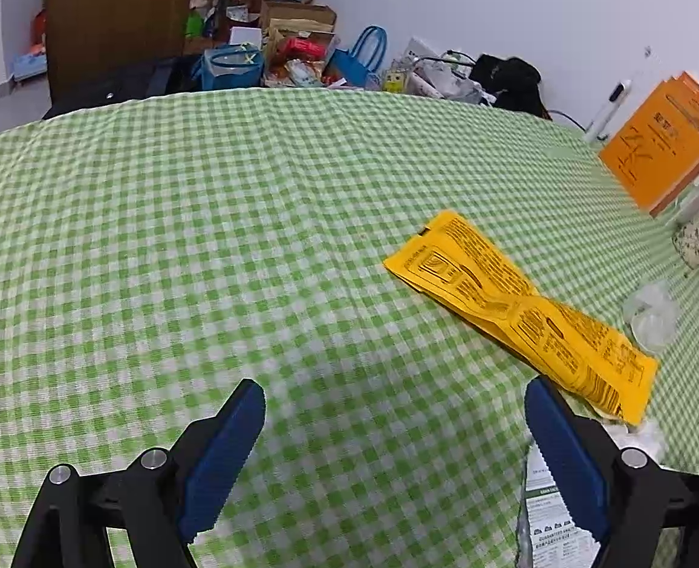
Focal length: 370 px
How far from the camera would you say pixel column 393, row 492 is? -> 0.162 m
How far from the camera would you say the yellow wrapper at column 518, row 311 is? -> 0.222 m
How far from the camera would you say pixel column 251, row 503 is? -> 0.143 m
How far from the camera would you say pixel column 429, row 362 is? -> 0.210 m
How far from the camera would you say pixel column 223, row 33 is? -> 1.560 m
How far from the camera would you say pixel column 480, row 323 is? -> 0.222 m
